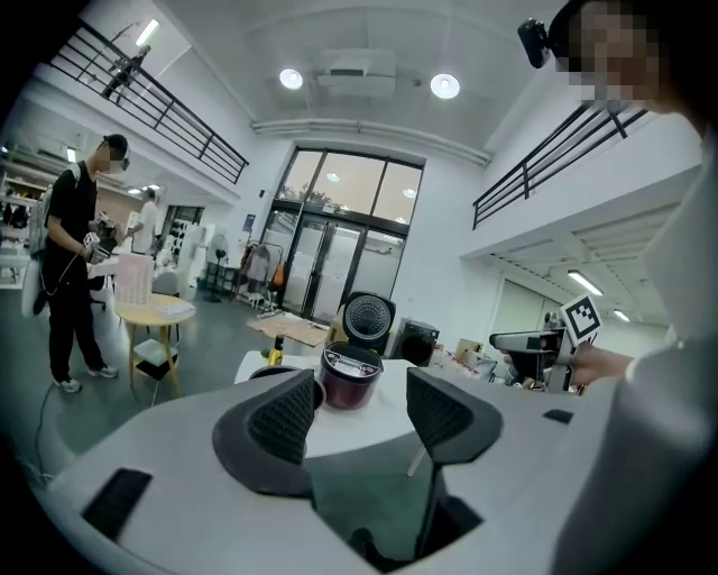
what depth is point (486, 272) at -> 3218 mm
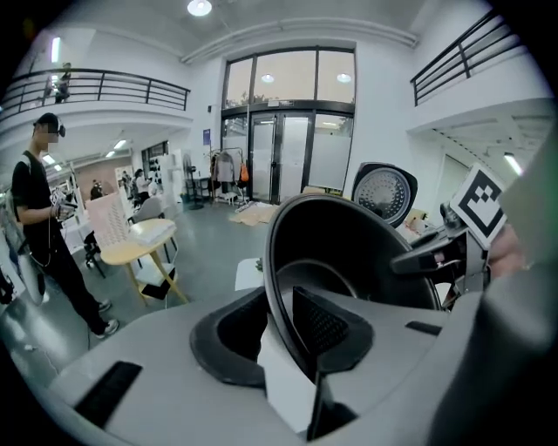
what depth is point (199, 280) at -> 1243 mm
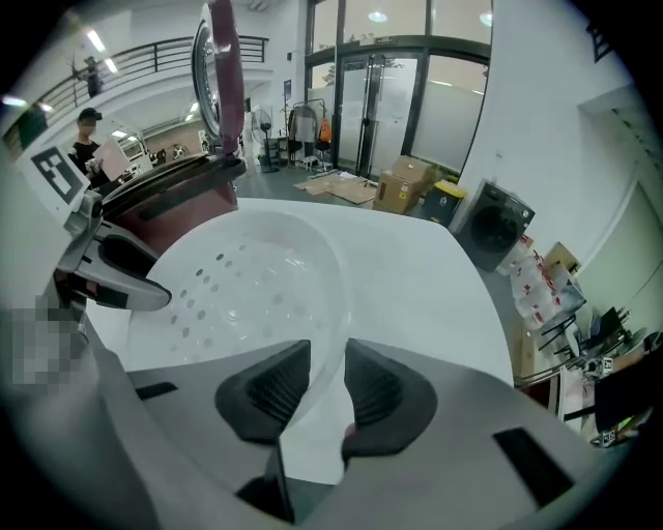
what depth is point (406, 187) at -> 1746 mm
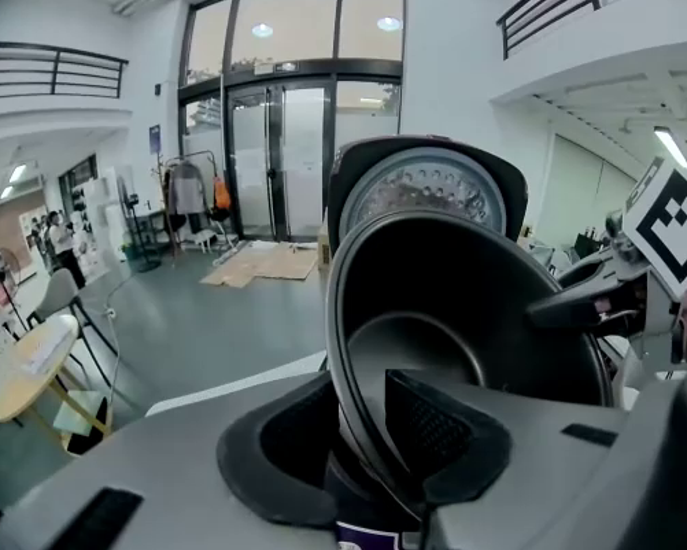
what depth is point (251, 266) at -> 2557 mm
